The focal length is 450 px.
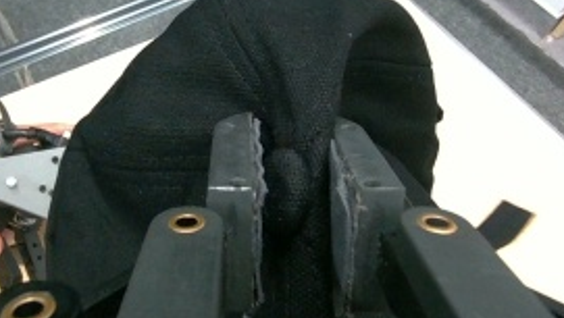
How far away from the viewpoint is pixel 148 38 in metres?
1.276

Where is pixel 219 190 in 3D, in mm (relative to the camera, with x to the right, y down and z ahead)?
(-11, 5, 79)

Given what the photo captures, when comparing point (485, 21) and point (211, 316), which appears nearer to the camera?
point (211, 316)

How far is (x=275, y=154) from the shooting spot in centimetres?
10.4

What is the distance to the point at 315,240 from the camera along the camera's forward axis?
98 millimetres

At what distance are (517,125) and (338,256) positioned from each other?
0.477m

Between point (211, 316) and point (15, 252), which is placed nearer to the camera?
point (211, 316)

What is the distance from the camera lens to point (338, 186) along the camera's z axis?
9.3 centimetres

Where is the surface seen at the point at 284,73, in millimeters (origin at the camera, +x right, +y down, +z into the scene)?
(0, -22, 113)

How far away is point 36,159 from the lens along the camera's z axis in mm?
279

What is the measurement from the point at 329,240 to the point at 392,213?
20 mm

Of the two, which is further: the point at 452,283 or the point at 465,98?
the point at 465,98

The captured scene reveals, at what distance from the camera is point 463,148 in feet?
1.576

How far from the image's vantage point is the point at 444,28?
4.647 ft

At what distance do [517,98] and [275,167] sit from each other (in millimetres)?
498

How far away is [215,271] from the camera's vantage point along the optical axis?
0.062 metres

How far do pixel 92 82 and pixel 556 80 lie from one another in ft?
4.372

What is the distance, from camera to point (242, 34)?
12.7 centimetres

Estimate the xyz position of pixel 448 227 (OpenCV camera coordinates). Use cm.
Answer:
(2.6, 1.0, 7.3)

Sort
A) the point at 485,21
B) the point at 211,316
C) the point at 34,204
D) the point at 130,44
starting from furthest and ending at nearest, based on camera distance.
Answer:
1. the point at 485,21
2. the point at 130,44
3. the point at 34,204
4. the point at 211,316

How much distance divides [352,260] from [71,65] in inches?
50.98

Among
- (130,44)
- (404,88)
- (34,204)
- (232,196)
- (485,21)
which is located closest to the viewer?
(232,196)

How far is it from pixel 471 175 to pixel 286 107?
0.402m
